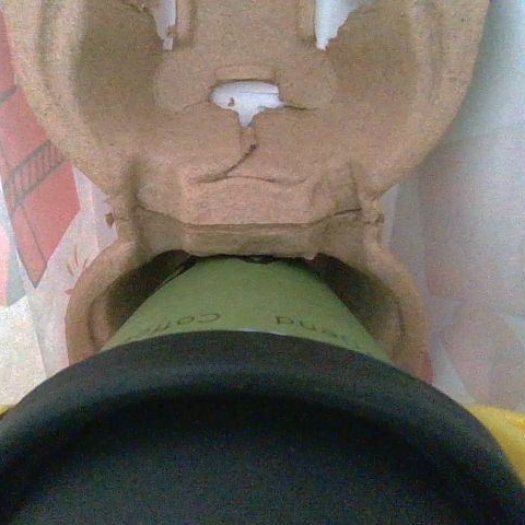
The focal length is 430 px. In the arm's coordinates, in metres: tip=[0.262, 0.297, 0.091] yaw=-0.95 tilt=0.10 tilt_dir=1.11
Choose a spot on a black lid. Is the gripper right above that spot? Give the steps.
Black lid: pixel (201, 427)
Spot straight below the gripper: (241, 280)
Error right in the picture: about -0.003 m
Error up in the picture: about 0.025 m (measured parallel to the ground, though from here the point appears below the landing spot)
Picture right, in the arm's axes = (cos(yaw), sin(yaw)) = (cos(-0.95), sin(-0.95)) = (0.582, -0.813)
Picture up, in the arm's axes = (-sin(yaw), cos(yaw)) = (0.813, 0.582)
Move = error right * picture right + error up * picture up = -0.003 * (0.582, -0.813) + 0.025 * (0.813, 0.582) = (0.019, 0.017) m
New position = tip + move = (0.262, 0.297) + (0.019, 0.017) = (0.281, 0.314) m
Distance to move = sqrt(0.019^2 + 0.017^2) = 0.025 m
Lined up (within 0.02 m)? 0.025 >= 0.02, so no
